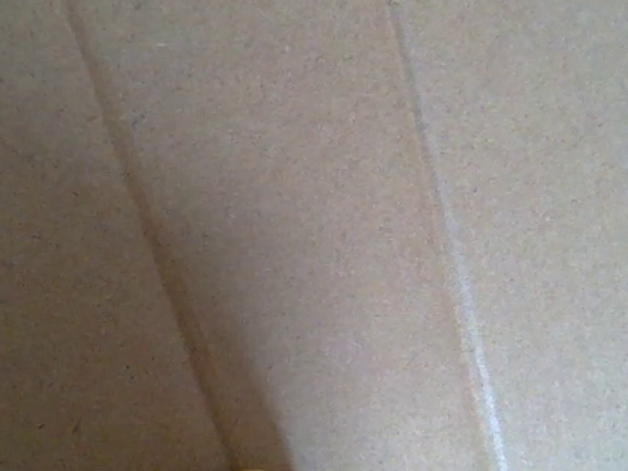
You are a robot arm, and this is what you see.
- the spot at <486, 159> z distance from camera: 12 centimeters.
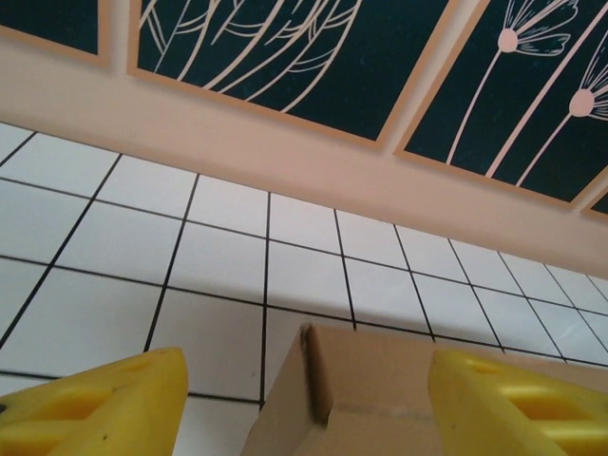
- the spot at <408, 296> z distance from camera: 47 centimeters.
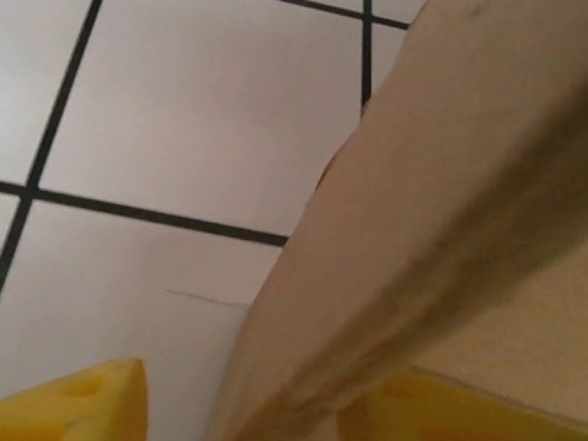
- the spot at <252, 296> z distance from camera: 16 centimeters.
